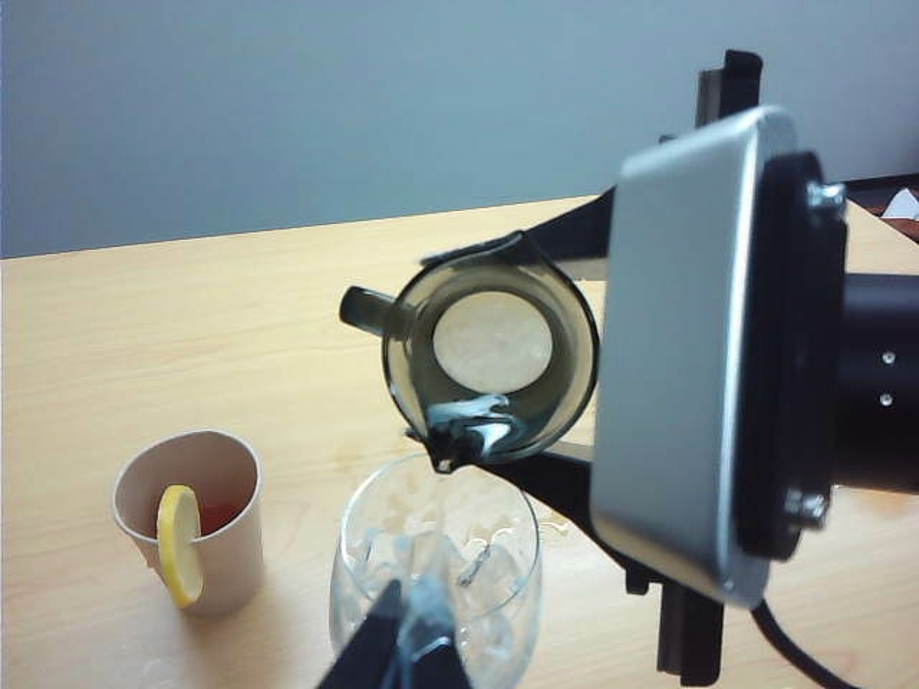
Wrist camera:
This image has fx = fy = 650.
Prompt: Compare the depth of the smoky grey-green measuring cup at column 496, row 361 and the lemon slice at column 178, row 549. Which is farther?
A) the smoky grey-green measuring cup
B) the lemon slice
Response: B)

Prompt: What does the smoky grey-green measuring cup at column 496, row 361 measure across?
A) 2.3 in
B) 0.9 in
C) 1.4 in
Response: A)

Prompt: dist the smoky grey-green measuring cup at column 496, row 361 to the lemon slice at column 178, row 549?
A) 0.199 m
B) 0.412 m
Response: A)

